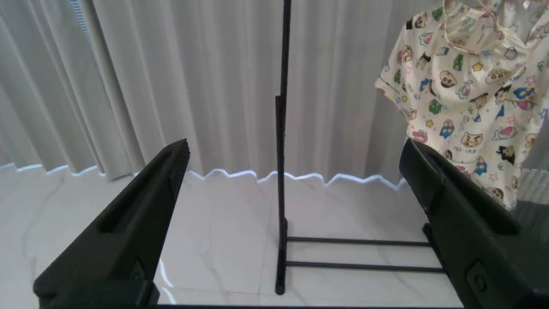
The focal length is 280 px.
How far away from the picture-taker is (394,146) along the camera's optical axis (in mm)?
1645

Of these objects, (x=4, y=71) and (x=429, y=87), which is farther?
(x=4, y=71)

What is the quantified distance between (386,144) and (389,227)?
508mm

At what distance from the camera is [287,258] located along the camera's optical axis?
1284mm

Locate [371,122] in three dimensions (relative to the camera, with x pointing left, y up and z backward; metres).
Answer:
(-0.566, 0.201, -1.598)

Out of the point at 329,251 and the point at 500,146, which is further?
the point at 329,251

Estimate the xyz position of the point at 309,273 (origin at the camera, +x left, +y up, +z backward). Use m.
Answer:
(-0.156, -0.508, -1.213)

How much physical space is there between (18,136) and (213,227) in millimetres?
1483

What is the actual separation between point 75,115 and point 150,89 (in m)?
0.550

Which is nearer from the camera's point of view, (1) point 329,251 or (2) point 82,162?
(1) point 329,251

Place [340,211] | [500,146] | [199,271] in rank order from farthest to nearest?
[340,211] → [199,271] → [500,146]

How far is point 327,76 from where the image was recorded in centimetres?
148.7

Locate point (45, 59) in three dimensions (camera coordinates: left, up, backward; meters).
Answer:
(1.255, 0.538, -1.500)

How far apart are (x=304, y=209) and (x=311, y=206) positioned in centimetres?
5.2

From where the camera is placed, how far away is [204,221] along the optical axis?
149.8 cm

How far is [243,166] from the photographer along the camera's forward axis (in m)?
1.845

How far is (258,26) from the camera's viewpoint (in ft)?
4.491

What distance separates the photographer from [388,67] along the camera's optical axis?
1027mm

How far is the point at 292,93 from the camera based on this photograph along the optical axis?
155.3 cm

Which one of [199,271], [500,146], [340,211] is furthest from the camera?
[340,211]

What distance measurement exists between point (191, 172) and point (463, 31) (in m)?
1.575

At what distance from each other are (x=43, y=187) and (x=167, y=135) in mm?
886

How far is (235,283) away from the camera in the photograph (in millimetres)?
1178
